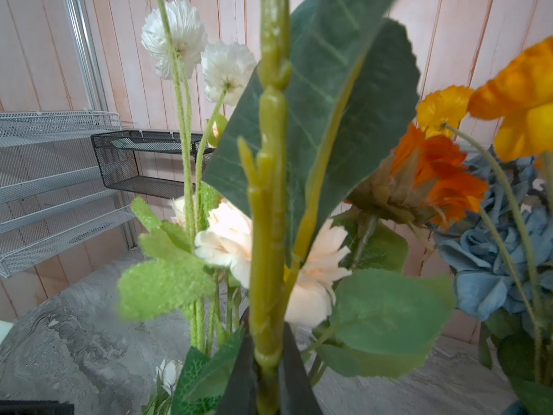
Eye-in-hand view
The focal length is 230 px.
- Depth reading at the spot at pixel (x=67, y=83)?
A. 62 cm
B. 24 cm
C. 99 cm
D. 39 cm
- A. 62 cm
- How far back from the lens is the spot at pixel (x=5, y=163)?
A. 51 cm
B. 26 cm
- A. 51 cm
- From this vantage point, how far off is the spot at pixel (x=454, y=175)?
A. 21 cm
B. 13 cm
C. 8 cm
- B. 13 cm
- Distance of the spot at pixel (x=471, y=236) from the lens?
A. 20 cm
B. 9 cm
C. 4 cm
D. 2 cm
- A. 20 cm
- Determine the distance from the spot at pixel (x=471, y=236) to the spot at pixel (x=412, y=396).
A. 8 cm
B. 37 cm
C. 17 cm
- B. 37 cm
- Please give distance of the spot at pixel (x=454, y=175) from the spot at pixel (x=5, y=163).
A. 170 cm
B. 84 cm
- B. 84 cm
